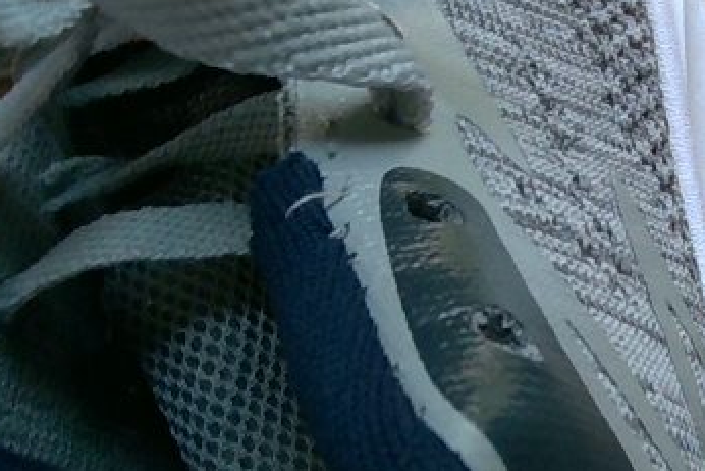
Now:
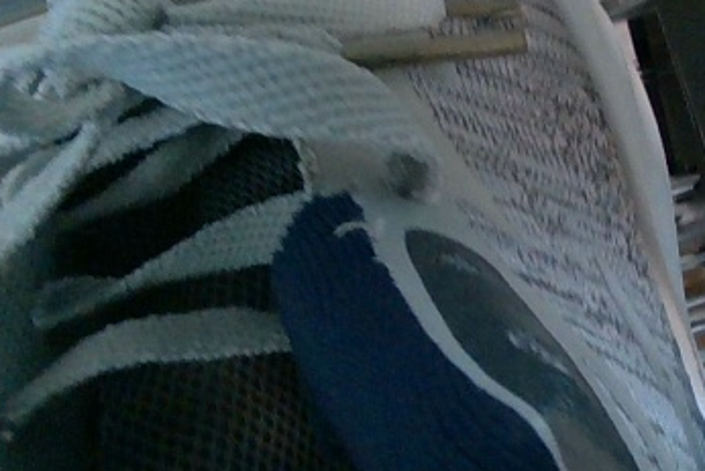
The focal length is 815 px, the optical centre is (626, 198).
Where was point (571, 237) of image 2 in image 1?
moved
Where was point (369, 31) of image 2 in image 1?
moved
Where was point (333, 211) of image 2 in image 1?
on the gripper
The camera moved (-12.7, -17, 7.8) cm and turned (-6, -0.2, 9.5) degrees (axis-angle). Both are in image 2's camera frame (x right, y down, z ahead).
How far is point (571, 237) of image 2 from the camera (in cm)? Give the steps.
In image 1: it moved, so can't triangulate
Estimated depth ~ 9.2 cm
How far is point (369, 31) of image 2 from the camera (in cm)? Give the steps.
In image 1: it moved, so can't triangulate
Estimated depth ~ 9.0 cm
